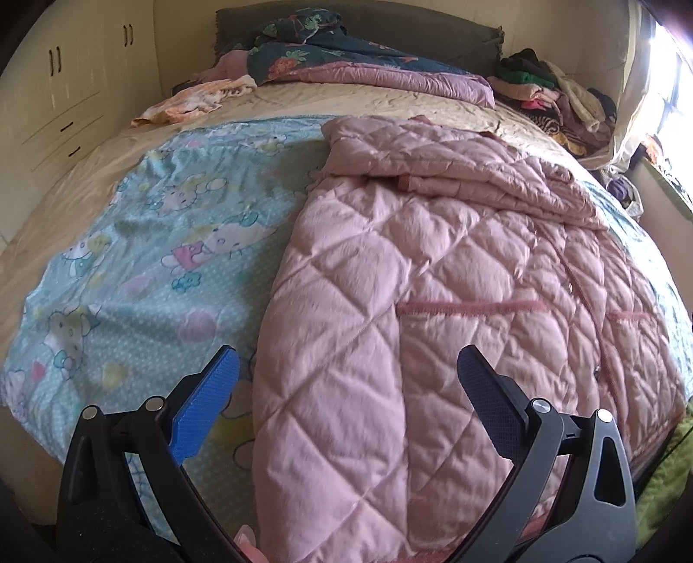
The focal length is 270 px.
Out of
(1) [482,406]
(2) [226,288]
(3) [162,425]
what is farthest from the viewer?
(2) [226,288]

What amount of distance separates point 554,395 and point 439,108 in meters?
0.95

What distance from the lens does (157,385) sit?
0.15 metres

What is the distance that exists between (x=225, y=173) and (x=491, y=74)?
2.12m

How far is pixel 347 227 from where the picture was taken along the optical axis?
0.23 metres

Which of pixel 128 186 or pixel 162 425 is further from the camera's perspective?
pixel 128 186

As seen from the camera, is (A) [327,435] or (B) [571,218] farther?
(B) [571,218]

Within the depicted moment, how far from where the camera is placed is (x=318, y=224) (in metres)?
0.23

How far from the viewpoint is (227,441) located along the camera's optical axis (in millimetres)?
136

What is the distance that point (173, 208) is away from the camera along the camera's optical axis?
30.4 cm

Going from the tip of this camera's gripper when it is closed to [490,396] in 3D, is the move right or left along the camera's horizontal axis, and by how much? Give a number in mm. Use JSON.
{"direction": "right", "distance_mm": 51}

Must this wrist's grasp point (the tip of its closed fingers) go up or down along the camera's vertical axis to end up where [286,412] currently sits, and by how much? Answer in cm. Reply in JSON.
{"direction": "down", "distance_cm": 3.8}

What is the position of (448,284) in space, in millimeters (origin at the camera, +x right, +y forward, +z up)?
(79, 197, -7)

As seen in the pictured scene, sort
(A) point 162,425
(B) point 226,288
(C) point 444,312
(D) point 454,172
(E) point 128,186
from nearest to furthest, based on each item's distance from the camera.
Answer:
1. (A) point 162,425
2. (C) point 444,312
3. (B) point 226,288
4. (D) point 454,172
5. (E) point 128,186

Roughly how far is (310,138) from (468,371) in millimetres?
473

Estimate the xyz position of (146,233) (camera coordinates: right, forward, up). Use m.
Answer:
(-0.249, 0.263, 0.052)

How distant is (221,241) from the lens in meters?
0.26

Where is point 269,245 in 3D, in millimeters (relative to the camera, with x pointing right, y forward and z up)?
(-74, 250, 29)

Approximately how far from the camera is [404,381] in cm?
14.8

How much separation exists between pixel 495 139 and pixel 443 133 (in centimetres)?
24.7

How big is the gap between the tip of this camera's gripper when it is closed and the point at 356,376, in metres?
0.03

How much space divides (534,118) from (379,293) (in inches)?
71.32

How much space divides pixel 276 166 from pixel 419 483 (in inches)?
16.20

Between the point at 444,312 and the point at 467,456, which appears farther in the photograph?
the point at 444,312

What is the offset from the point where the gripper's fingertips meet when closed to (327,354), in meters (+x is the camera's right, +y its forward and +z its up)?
(-0.011, 0.019, -0.011)

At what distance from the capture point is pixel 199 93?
732 millimetres

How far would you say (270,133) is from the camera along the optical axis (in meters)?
0.49
